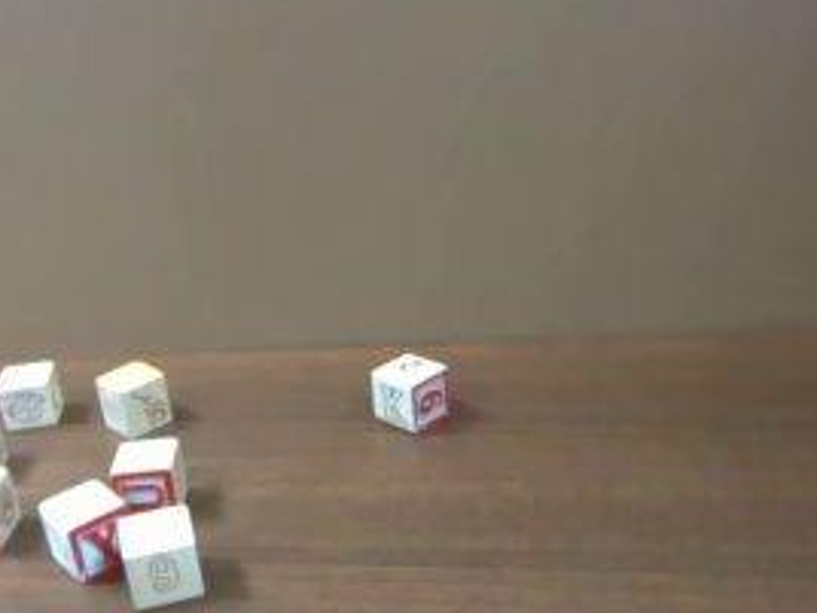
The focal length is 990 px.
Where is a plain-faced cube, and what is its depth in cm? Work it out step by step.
Position in the image: (410, 382)
Edge pixels: (411, 355), (411, 431)
Size in pixels = 431 − 355 = 76 px
Actual size ≈ 4.1 cm
Depth = focal length × actual size ÷ size in pixels = 990 × 4.1 ÷ 76 = 53.4 cm
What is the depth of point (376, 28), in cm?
55.9
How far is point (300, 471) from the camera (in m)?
0.51
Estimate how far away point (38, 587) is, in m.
0.44
